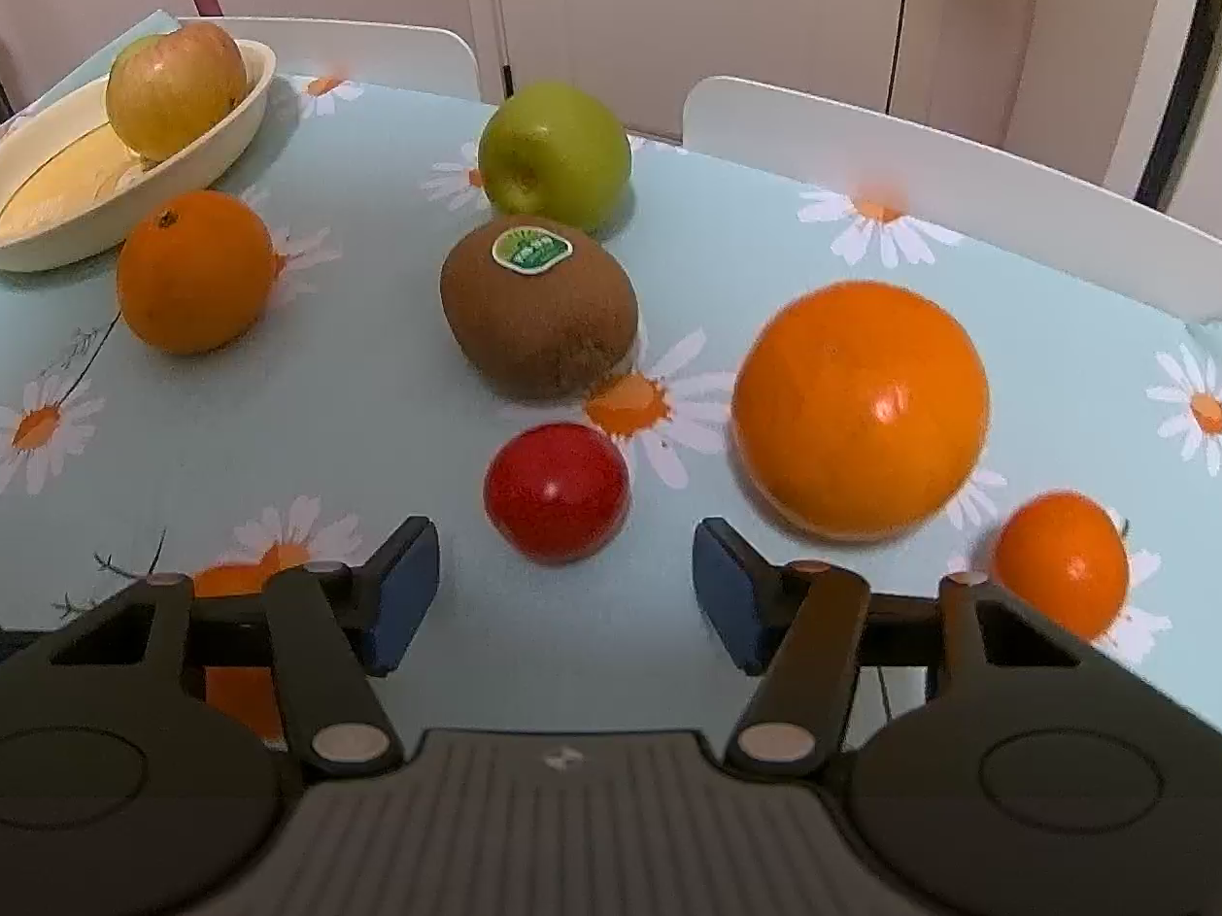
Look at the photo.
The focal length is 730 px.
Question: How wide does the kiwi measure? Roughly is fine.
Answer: approximately 2 in

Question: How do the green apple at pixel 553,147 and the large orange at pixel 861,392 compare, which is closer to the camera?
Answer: the large orange

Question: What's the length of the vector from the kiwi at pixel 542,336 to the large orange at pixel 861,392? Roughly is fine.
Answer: approximately 3 in

